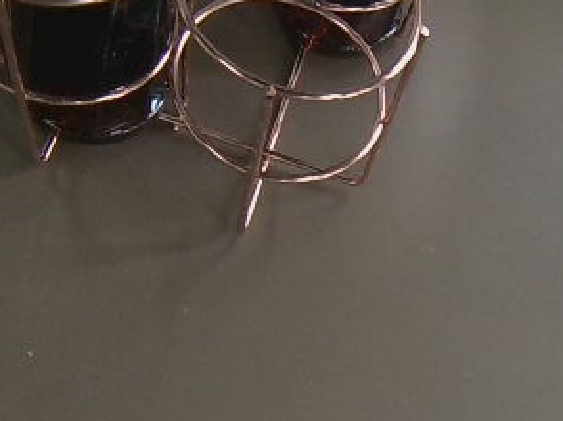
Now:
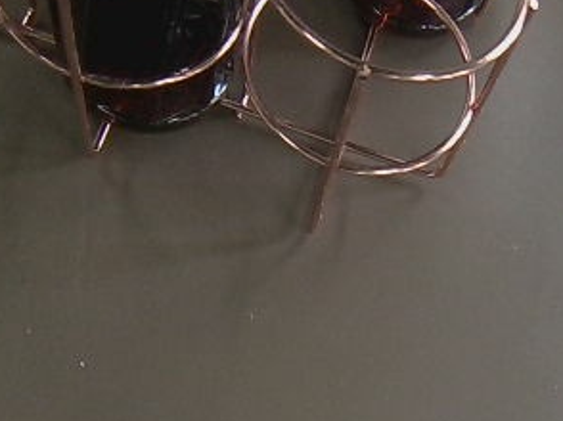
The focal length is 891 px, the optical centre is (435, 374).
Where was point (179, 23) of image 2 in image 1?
[113, 48]
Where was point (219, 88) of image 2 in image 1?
[155, 104]
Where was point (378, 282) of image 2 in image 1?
[304, 279]
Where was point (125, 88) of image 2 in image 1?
[65, 105]
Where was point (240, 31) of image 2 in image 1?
[170, 54]
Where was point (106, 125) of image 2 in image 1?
[52, 137]
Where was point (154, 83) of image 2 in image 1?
[93, 100]
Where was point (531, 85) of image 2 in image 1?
[448, 100]
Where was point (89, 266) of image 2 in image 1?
[36, 266]
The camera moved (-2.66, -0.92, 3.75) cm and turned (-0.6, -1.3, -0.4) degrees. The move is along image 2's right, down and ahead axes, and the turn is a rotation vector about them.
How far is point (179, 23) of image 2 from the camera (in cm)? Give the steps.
Same point in image 1: (113, 48)
Lens distortion: small
Corrected for the turn = (113, 48) rotated by (0.6, 1.3, 0.4) degrees = (137, 38)
Parallax in x = 137 - 179 = -42 px
Pixels from centre = 137 - 435 = -298 px
Depth = (focal length · move right - pixels from centre · move ahead) / parallax = (891 · (-2.66) - (-298) · 3.75) / (-42) = (-2370.06 - (-1117.5)) / (-42) = -1252.56 / (-42) = 29.8 cm
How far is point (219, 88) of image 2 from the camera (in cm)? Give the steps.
Same point in image 1: (155, 104)
Lens distortion: small
Corrected for the turn = (155, 104) rotated by (0.6, 1.3, 0.4) degrees = (178, 94)
Parallax in x = 178 - 219 = -41 px
Pixels from centre = 178 - 435 = -257 px
Depth = (focal length · move right - pixels from centre · move ahead) / parallax = (891 · (-2.66) - (-257) · 3.75) / (-41) = (-2370.06 - (-963.75)) / (-41) = -1406.31 / (-41) = 34.3 cm
